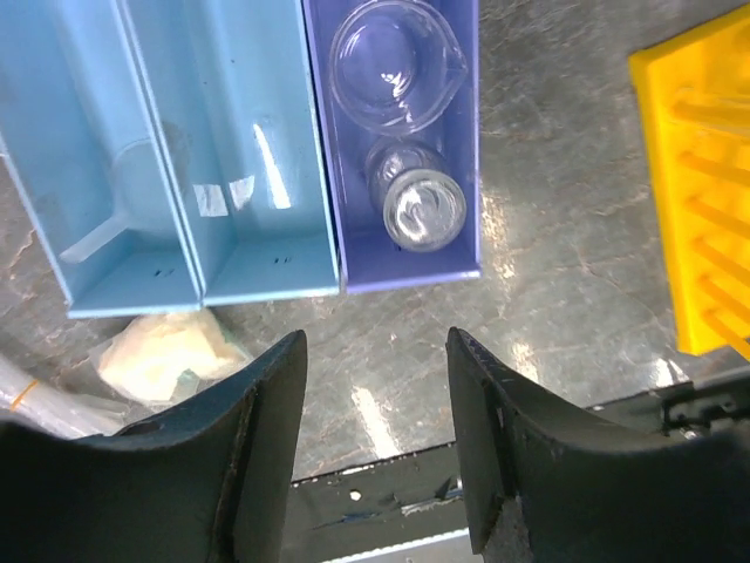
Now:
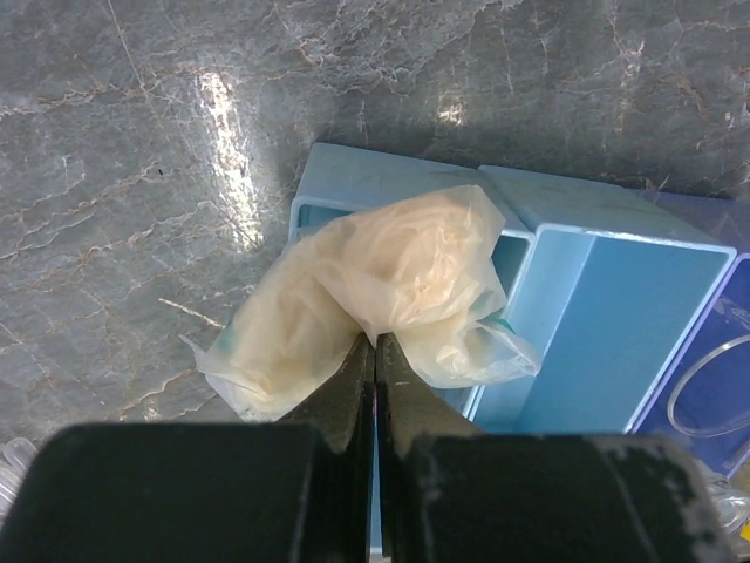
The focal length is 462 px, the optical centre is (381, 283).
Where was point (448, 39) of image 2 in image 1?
out of view
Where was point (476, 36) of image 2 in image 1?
out of view
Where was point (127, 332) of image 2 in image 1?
out of view
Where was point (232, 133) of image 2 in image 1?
out of view
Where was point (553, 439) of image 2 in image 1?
on the gripper
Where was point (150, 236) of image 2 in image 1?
out of view
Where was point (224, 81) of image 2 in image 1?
out of view
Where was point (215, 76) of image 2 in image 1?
out of view
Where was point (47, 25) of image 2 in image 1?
out of view
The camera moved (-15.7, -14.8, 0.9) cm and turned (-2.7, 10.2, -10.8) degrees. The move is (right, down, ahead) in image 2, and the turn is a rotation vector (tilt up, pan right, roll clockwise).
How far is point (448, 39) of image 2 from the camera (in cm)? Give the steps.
Match in image 1: out of view, so can't triangulate
Estimated depth ≈ 17.7 cm
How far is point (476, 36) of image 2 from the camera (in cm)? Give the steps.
Match in image 1: out of view, so can't triangulate
Estimated depth ≈ 17.8 cm
